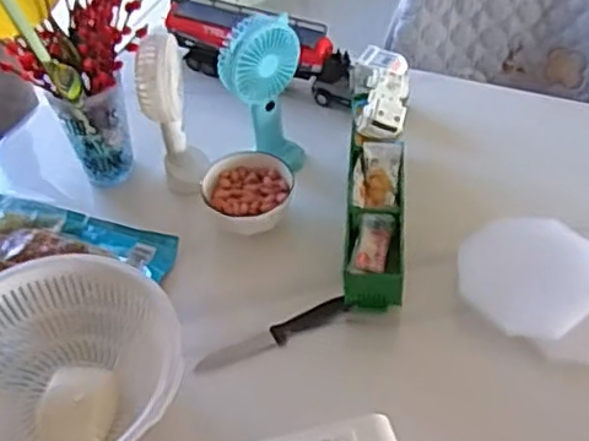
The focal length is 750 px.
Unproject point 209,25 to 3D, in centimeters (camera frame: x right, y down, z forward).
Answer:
(-12.4, -28.4, 108.9)

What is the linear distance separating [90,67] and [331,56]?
1.114 ft

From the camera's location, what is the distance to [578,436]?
2.335 feet

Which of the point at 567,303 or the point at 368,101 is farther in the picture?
the point at 368,101

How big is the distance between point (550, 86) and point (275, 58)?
50.2cm

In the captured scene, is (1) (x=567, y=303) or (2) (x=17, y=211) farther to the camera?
(2) (x=17, y=211)

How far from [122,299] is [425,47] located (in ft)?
2.091

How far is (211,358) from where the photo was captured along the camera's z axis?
0.781 metres

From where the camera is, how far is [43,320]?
788mm

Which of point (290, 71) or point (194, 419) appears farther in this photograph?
point (290, 71)

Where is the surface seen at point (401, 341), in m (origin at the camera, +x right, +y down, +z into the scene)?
(0.120, 0.134, 0.843)

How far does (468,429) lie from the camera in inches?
29.47

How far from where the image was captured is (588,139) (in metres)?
0.949

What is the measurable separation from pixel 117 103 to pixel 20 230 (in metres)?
0.191

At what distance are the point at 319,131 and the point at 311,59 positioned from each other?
0.630ft

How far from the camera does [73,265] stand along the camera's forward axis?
782mm

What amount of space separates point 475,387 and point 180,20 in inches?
25.94

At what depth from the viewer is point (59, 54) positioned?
0.831m

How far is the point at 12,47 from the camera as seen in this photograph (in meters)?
0.795

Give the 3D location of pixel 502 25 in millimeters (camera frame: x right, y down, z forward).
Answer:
(315, -297, 1144)

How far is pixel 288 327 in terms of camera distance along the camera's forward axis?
2.641ft
